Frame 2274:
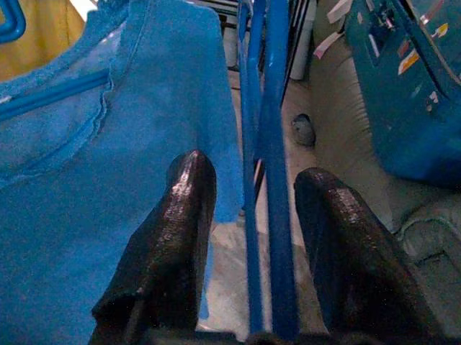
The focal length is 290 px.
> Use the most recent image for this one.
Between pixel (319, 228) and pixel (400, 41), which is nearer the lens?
pixel (319, 228)
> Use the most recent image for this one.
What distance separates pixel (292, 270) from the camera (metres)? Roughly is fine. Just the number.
0.07
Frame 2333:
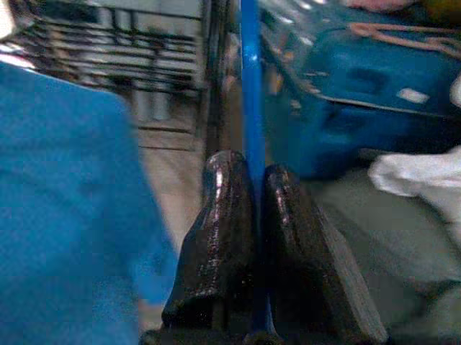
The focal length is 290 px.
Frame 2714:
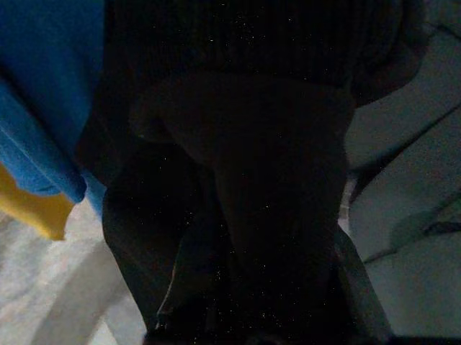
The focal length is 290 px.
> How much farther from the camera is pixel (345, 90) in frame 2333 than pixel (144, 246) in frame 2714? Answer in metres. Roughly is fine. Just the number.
0.32
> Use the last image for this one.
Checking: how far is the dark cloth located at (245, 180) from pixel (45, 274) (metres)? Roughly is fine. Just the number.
0.73
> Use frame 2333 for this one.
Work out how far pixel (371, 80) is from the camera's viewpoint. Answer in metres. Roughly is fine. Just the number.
0.42
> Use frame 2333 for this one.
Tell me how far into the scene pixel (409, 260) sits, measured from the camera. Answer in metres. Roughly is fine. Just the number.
0.32
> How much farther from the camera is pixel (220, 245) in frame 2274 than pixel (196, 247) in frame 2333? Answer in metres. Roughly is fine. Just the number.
0.76
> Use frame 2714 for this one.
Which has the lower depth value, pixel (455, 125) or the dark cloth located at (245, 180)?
dark cloth located at (245, 180)
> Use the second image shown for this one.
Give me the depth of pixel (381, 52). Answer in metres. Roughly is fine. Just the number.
0.42
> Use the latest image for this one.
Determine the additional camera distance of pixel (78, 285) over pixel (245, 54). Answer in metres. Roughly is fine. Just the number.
0.57
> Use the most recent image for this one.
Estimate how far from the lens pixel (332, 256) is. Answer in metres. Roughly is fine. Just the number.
0.06
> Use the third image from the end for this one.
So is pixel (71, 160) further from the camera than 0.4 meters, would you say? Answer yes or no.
No.
